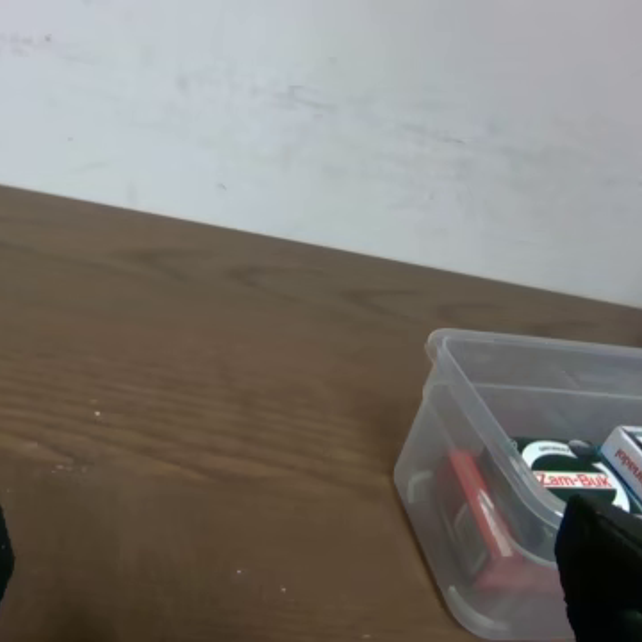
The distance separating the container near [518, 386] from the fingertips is 29 cm.
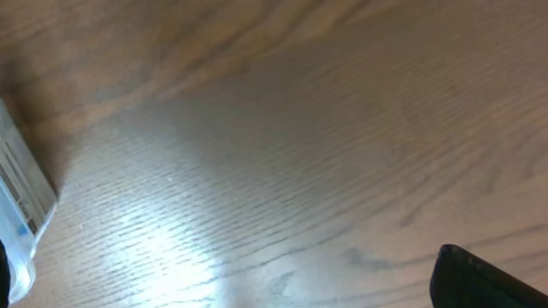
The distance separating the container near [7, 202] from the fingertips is 22 cm.
